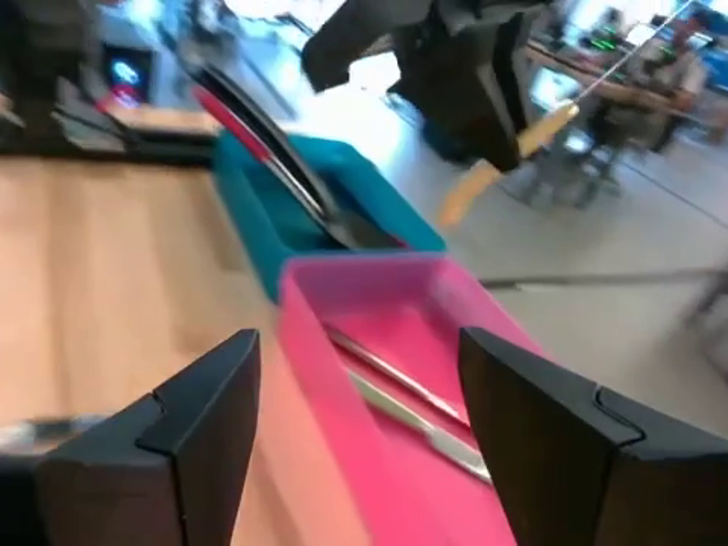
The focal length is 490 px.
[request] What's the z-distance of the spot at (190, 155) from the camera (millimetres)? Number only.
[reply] 593
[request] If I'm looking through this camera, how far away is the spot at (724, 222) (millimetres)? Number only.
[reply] 4304
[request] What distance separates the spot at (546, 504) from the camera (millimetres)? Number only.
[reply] 78
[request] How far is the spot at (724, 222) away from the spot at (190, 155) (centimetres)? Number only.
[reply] 489.7
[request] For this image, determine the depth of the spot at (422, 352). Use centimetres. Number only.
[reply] 46.7
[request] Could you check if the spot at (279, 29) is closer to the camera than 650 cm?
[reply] yes
